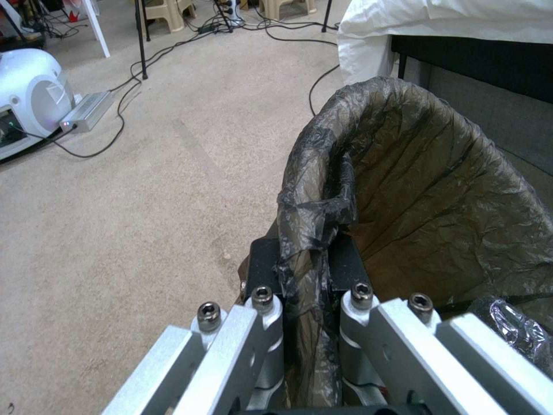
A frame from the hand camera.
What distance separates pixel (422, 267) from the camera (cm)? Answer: 21.8 centimeters
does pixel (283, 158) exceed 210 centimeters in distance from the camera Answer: no
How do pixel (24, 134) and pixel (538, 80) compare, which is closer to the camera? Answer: pixel (538, 80)
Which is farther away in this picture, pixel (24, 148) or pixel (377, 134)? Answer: pixel (24, 148)
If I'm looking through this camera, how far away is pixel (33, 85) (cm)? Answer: 114.0 centimeters
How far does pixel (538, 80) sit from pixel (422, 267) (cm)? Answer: 71.7 centimeters
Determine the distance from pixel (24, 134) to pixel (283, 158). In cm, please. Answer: 107.3 centimeters
